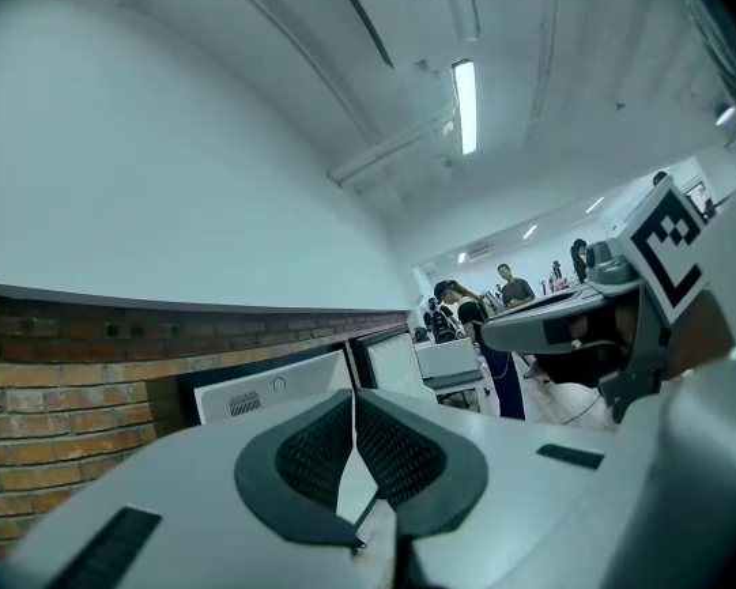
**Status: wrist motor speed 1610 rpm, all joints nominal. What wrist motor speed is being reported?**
The wrist motor speed is reported as 1610 rpm.

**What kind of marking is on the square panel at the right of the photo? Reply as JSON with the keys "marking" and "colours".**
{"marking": "blocky square fiducial-style pattern", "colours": ["black", "white"]}

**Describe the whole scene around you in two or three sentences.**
You are in a bright room with a white ceiling, strip lights and a wall that is white above and brick below. Your gripper's dark fingers are in the foreground, with another grey and black device bearing a black-and-white marker to the right. Further back, a few people are standing near equipment, including one in a dark cap.

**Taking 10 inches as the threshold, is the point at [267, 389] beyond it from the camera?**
Yes.

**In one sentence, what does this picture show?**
A wide-angle view over a gripper's two dark, textured fingers shows a bright indoor room with a brick-and-white wall and several people in the background.

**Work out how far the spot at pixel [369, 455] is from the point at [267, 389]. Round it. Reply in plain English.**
Looks like 21 inches.

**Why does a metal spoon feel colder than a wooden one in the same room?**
Metal conducts heat away from your hand faster than wood does, so it feels colder even at the same temperature.

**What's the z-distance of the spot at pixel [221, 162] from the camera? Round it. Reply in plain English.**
It's roughly 26 inches from the lens.

